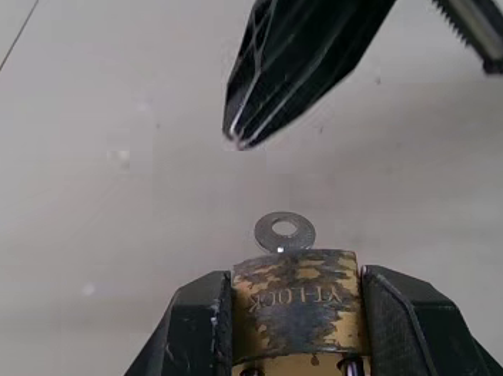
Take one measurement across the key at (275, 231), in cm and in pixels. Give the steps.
Physical size: about 1.3 cm
Endpoints: (254, 235), (313, 226)
Size in pixels = sqrt((313 - 254)^2 + (235 - 226)^2) = 60 px
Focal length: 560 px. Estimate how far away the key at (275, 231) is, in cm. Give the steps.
Distance from the camera = focal length * physical size / size in pixels = 560 * 1.3 / 60 = 12.1 cm
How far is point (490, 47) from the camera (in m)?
0.166
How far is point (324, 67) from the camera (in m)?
0.143
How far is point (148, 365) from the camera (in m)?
0.072
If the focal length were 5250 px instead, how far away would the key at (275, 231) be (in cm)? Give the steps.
Distance from the camera = focal length * physical size / size in pixels = 5250 * 1.3 / 60 = 113.8 cm
